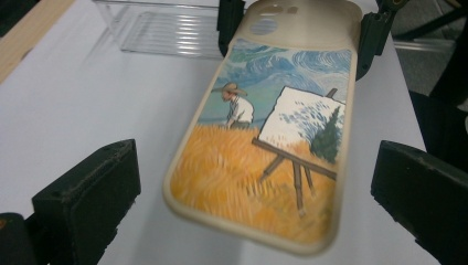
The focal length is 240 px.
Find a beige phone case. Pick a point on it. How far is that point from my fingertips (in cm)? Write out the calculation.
Where the fingertips would meet: pixel (254, 148), depth ≈ 11.4 cm
Beige phone case: pixel (255, 176), depth ≈ 11.0 cm
Ahead = object depth − fingertip depth = 11.0 − 11.4 = -0.4 cm
Right of the fingertips ≈ 0.0 cm
Down from the fingertips ≈ 1.2 cm
Total distance = √(ahead² + right² + down²) = √((-0.4)² + 0.0² + 1.2²) = 1.3 cm
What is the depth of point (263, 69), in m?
0.141
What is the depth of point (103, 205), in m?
0.068
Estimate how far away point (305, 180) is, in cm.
10.8
